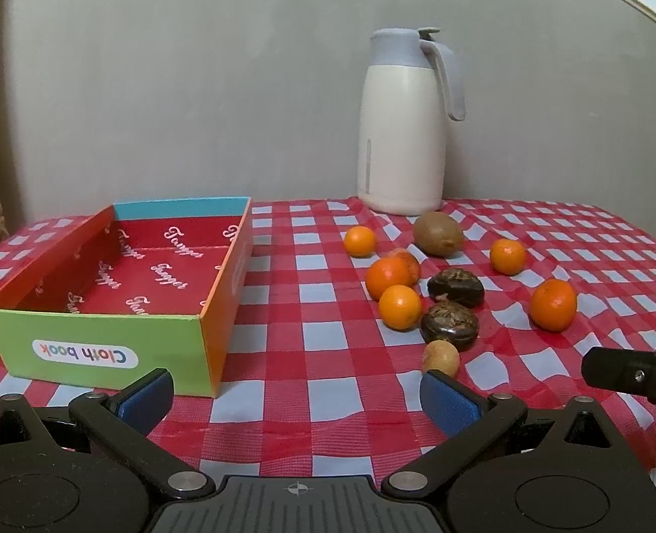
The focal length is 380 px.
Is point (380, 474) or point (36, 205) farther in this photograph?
point (36, 205)

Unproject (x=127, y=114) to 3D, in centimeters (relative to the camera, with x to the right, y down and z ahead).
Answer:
(-32.2, -25.4, 51.6)

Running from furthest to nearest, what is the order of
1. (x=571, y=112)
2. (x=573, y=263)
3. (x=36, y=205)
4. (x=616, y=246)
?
(x=571, y=112) > (x=36, y=205) > (x=616, y=246) > (x=573, y=263)

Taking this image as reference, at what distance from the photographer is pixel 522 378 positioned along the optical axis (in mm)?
214

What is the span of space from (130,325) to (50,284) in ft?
0.49

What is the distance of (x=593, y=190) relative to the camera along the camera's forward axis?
66.9cm

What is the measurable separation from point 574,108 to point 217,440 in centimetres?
81.0

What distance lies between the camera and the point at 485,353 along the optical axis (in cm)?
23.3

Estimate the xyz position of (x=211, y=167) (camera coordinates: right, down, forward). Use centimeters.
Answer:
(-18.5, -16.2, 57.4)

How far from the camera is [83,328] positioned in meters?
0.17

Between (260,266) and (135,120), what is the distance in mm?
379

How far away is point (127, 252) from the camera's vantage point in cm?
37.8

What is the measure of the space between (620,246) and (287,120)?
55.6 cm

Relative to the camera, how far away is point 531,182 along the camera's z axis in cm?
64.7

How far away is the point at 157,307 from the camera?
0.917ft

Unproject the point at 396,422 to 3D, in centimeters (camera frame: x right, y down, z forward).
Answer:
(3.8, 8.2, 18.6)

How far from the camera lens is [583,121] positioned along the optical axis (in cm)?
60.3

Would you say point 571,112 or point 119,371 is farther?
point 571,112

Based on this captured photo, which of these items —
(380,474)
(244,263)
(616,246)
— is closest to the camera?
(380,474)

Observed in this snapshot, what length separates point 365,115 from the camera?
1.577 ft

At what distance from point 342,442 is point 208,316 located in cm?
9.4

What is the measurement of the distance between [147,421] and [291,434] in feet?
0.30

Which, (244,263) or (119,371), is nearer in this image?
(119,371)
